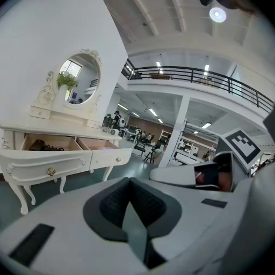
distance from point (161, 181) to point (166, 79), in centimetres? Leave out the unit. Answer: 364.5
Tell me if point (146, 195) is beyond 6 cm from the camera. Yes or no? Answer: yes
Could you work out the distance between point (130, 94) and point (152, 195), in centimetres? Leave out the unit. Answer: 430.0
Is point (106, 95) at a shallower depth than point (166, 79)? Yes or no? Answer: yes
distance from camera to point (161, 181), in centimetres? Leave out the unit. Answer: 11.0
Of the two, point (144, 81) and point (130, 94), which one is farther back? Answer: point (130, 94)
